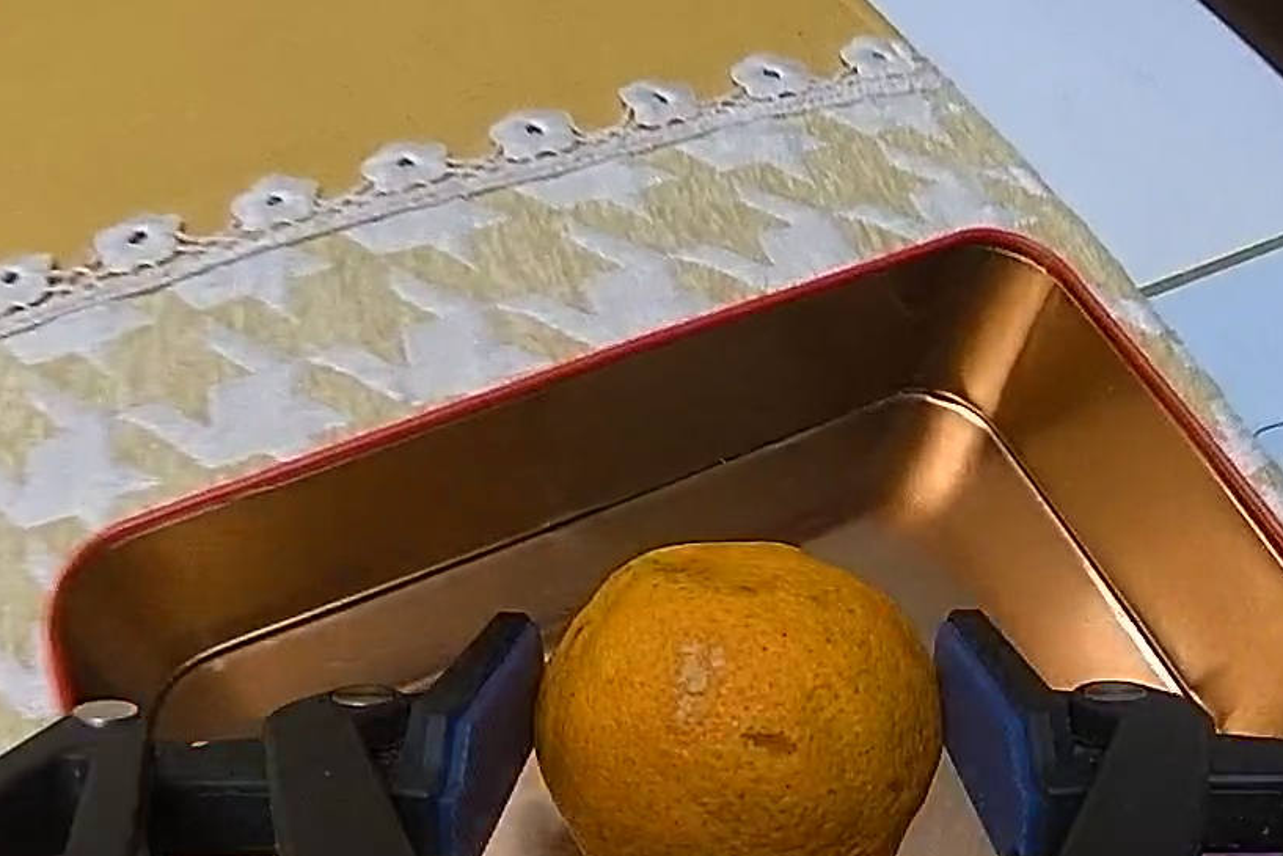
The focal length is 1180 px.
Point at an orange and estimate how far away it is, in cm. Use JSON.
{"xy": [737, 716], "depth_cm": 12.6}
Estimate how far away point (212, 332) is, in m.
0.25
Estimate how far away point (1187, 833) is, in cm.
7.6
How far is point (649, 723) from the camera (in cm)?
12.8
